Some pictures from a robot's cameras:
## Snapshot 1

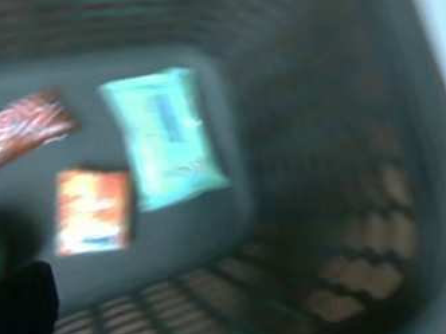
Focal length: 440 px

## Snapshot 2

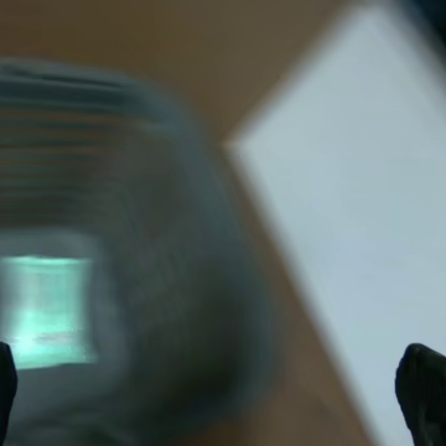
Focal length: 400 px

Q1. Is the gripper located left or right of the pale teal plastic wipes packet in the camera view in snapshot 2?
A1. right

